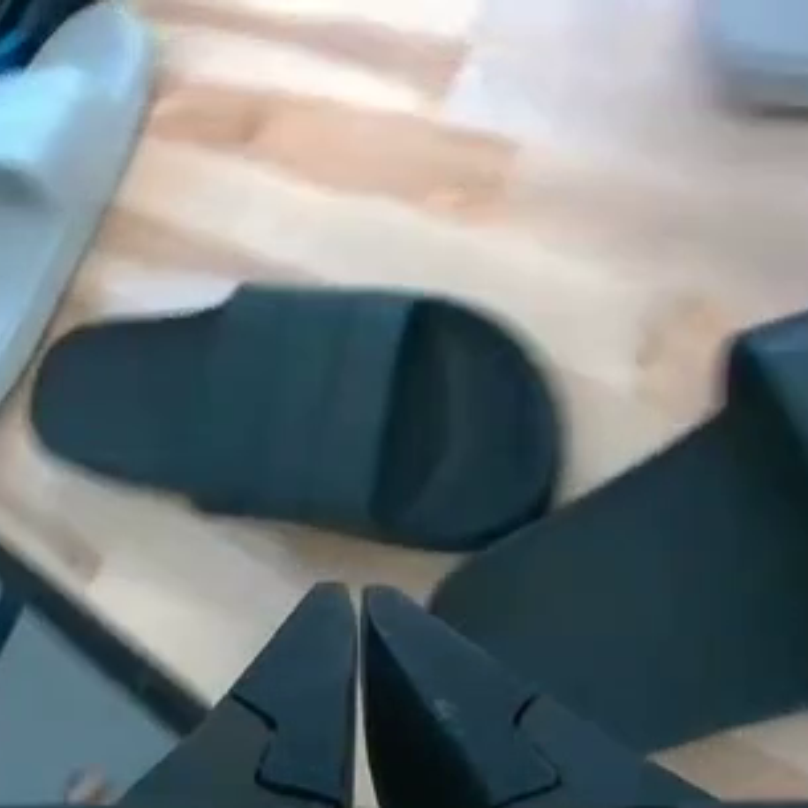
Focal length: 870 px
| estimated width of the black slide @ (329, 409) | 9.1 centimetres |
| the black slide @ (329, 409) depth from viewpoint | 31.4 centimetres |
| the light grey slide @ (22, 170) to the black slide @ (329, 409) straight line | 23.8 centimetres |
